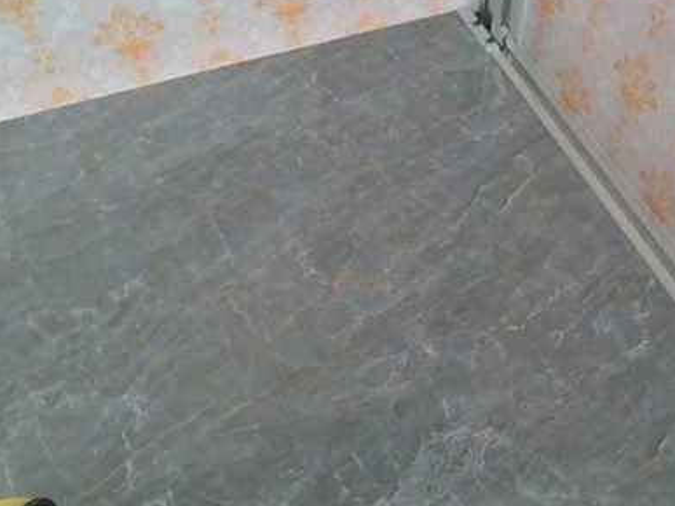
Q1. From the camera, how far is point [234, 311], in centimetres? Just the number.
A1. 46.8

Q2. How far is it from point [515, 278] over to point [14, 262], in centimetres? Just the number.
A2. 35.7

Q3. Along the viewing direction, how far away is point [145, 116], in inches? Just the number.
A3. 23.4

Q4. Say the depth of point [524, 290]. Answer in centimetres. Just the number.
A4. 46.0

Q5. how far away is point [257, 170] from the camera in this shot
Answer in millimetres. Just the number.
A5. 547

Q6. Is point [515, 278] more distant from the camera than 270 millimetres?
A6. yes

